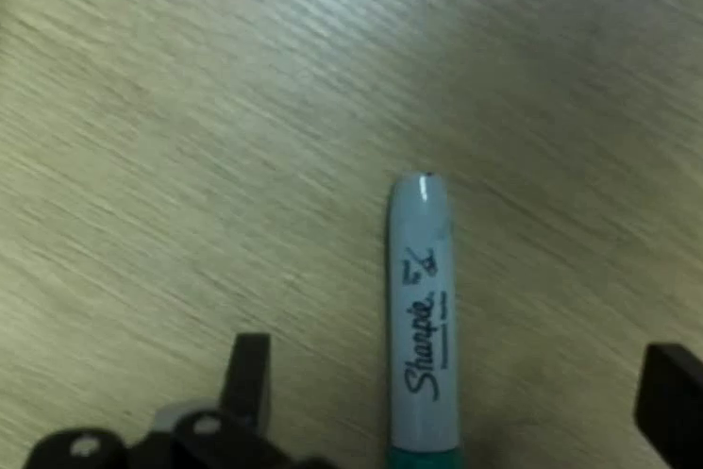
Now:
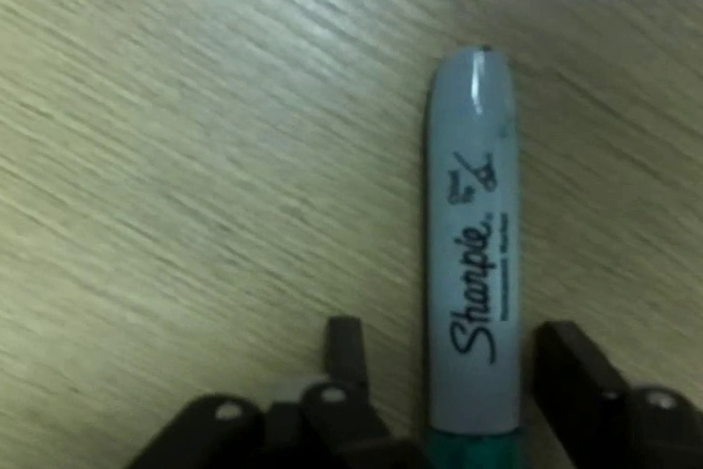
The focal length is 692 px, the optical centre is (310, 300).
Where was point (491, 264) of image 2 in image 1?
[433, 328]
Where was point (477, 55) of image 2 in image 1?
[423, 179]
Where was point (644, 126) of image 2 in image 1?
[551, 224]
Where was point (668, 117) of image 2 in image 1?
[569, 218]
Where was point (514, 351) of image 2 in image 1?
[453, 391]
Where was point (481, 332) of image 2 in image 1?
[427, 377]
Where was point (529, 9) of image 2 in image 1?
[465, 139]
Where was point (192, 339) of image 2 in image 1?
[215, 377]
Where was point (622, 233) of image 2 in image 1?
[535, 302]
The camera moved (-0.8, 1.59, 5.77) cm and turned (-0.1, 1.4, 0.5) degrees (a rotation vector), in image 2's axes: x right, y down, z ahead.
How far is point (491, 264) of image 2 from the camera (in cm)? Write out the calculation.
Match in image 1: (433, 328)
Lens distortion: small
With the camera's turn undone = (433, 328) rotated by (0.1, -1.4, -0.5) degrees = (416, 326)
Parallax in x = 416 − 491 = -75 px
Pixels from centre = 416 − 310 = 106 px
Depth = (focal length × move right − pixels from centre × move ahead) / parallax = (692 × (-0.8) − 106 × 5.77) / (-75) = (-553.6 − 611.62) / (-75) = -1165.22 / (-75) = 15.5 cm
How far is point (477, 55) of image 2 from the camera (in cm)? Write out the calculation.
Match in image 1: (423, 179)
Lens distortion: small
With the camera's turn undone = (423, 179) rotated by (0.1, -1.4, -0.5) degrees = (405, 177)
Parallax in y = 177 − 55 = 122 px
Pixels from centre = 177 − 300 = -123 px
Depth = (focal length × move down − pixels from centre × move ahead) / parallax = (692 × 1.59 − (-123) × 5.77) / 122 = (1100.28 − (-709.71)) / 122 = 1809.99 / 122 = 14.8 cm
